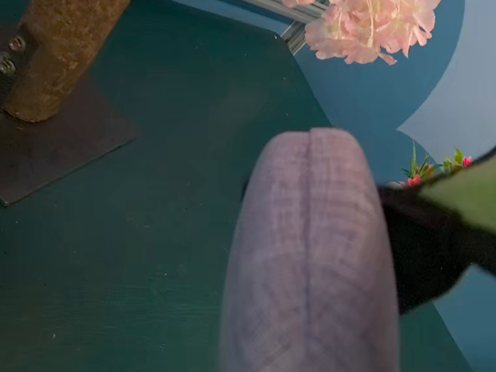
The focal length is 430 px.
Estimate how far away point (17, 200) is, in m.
0.309
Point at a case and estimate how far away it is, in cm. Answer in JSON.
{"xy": [308, 297], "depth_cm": 7.4}
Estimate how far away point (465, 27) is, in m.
0.660
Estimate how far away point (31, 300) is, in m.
0.283
